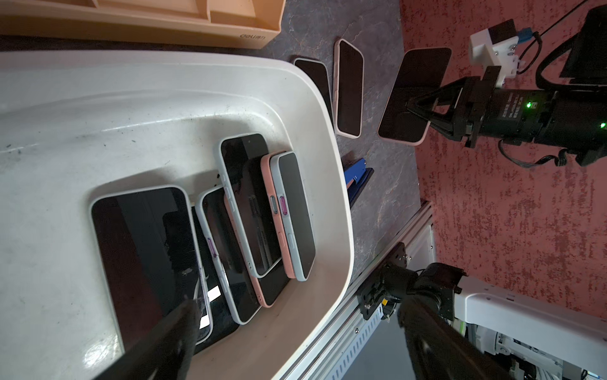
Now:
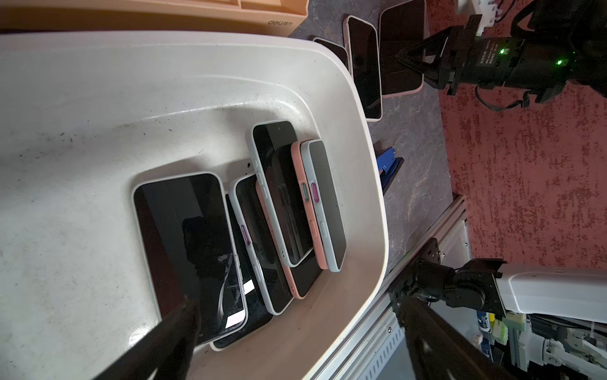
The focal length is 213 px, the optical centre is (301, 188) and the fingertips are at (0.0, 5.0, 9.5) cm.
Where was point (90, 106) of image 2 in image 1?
[41, 118]
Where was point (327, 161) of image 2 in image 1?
[298, 173]
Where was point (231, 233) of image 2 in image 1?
[197, 245]
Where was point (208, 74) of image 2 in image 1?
[175, 89]
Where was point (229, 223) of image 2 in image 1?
[194, 236]
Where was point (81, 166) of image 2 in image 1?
[31, 179]
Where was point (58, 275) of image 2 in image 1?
[4, 295]
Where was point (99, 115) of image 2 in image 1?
[52, 126]
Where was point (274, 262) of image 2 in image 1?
[242, 272]
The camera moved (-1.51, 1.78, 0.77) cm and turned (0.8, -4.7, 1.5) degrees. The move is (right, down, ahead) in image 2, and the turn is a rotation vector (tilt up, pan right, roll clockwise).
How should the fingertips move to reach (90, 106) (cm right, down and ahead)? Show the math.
Same point in image 1: (41, 118)
Lens distortion: small
With the camera's turn undone = (41, 118) rotated by (-0.8, 4.7, -1.5) degrees = (80, 133)
Disparity in y = 133 - 106 = 27 px
Pixels from centre = 133 - 188 = -55 px
Depth = (focal length * move down - pixels from centre * move ahead) / disparity = (213 * 1.78 - (-55) * 0.77) / 27 = (379.14 - (-42.35)) / 27 = 421.49 / 27 = 15.6 cm
Right of the camera ≈ -15.5 cm
Down from the camera ≈ -5.6 cm
From the fingertips = (right, down, depth) - fingertips = (-15.5, -5.6, 15.6) - (0.0, 5.0, 9.5) = (-15.5, -10.6, 6.1) cm
If I closed now, would that point be between the fingertips? no
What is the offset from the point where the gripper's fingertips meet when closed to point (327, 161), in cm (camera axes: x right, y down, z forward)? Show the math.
Same point in image 1: (298, 173)
Lens distortion: small, but non-square pixels can throw off triangulation
Estimated depth ≈ 29.3 cm
Right of the camera ≈ 3.5 cm
Down from the camera ≈ -3.4 cm
From the fingertips = (right, down, depth) - fingertips = (3.5, -3.4, 29.3) - (0.0, 5.0, 9.5) = (3.5, -8.4, 19.8) cm
If I closed now, would that point be between the fingertips? no
